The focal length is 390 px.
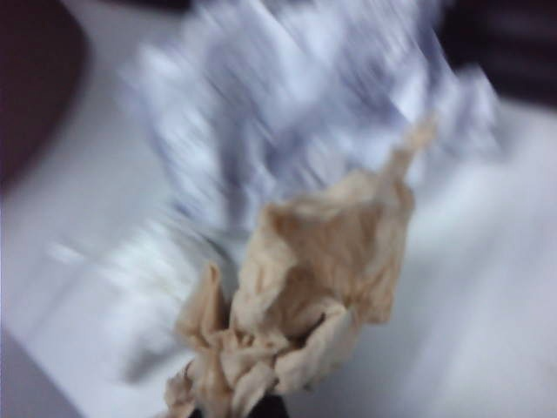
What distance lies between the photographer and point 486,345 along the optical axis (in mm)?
116

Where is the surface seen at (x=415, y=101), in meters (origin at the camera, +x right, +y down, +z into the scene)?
(0.043, -0.035, 0.129)

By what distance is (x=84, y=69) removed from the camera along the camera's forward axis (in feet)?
0.82

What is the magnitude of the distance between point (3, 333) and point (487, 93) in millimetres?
232

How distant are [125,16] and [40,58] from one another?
2.66 inches

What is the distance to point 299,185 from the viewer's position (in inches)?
5.06

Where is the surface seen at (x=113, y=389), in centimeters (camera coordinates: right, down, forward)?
(-6.6, 7.1, 15.5)

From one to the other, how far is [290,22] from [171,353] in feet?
0.40

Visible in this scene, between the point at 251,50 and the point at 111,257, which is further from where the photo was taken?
the point at 111,257

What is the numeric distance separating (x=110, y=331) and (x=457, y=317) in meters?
0.13

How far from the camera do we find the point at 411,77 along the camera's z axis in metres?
0.13

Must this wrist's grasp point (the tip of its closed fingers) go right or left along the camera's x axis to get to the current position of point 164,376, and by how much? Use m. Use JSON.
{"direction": "left", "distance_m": 0.036}

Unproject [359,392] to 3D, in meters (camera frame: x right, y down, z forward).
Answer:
(0.024, 0.057, 0.123)

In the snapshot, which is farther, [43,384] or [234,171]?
[43,384]

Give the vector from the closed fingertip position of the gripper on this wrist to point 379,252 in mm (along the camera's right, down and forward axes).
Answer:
(33, -26, 3)

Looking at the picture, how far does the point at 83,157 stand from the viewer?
0.22 meters

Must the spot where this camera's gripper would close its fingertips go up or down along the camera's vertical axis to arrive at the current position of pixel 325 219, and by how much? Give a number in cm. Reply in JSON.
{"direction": "up", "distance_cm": 3.4}

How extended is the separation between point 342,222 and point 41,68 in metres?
0.21

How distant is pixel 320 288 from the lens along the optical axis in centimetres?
9.3

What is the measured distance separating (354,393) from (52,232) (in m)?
0.17

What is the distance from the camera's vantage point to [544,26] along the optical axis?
0.13m

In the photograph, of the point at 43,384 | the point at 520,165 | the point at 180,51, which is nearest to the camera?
the point at 180,51

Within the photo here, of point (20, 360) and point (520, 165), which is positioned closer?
point (520, 165)

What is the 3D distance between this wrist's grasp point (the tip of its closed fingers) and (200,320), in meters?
0.01

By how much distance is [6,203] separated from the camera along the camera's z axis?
228 mm

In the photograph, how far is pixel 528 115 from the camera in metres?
0.14

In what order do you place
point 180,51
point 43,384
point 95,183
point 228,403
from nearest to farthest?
point 228,403, point 180,51, point 43,384, point 95,183
